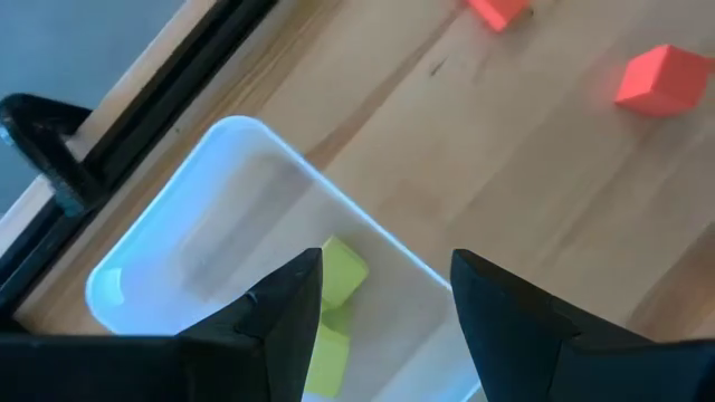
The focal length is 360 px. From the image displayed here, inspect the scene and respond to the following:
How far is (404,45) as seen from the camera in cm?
24.1

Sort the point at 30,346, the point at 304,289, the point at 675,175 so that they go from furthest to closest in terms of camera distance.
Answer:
the point at 675,175 > the point at 304,289 > the point at 30,346

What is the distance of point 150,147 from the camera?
23.8cm

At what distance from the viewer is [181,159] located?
0.792ft

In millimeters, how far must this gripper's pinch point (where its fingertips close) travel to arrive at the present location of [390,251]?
138

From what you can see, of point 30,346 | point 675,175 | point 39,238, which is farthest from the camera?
point 675,175

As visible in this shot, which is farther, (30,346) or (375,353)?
(375,353)

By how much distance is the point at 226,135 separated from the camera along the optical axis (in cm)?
18.4

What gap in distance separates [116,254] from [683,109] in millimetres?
337

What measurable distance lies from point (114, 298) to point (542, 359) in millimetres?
209

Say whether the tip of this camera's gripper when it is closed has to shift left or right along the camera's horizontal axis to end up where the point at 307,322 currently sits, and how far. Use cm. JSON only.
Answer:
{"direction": "left", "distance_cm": 2.2}

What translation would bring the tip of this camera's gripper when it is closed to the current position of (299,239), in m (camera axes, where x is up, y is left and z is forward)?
(-0.005, 0.051, 0.136)

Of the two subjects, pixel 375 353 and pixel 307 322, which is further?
pixel 375 353

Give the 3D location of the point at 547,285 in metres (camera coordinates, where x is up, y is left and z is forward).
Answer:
(-0.056, -0.131, 0.250)

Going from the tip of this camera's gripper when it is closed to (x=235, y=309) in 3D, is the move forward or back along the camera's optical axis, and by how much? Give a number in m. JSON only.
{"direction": "back", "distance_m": 0.042}

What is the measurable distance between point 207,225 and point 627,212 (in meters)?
0.289

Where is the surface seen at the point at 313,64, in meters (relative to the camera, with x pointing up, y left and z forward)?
(0.093, 0.031, 0.240)

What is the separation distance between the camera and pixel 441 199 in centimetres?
24.6

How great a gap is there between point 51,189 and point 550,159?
1.026ft

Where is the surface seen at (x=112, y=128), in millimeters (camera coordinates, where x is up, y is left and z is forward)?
(46, 152, 220)

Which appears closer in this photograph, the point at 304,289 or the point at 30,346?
the point at 30,346

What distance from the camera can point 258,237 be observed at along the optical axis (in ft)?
0.804

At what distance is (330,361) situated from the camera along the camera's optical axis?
187mm

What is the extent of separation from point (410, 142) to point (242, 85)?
11.8cm

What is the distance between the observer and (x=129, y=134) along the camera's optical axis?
22.6 centimetres

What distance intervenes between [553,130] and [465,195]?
7.5 cm

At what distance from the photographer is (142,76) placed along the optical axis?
22.9 cm
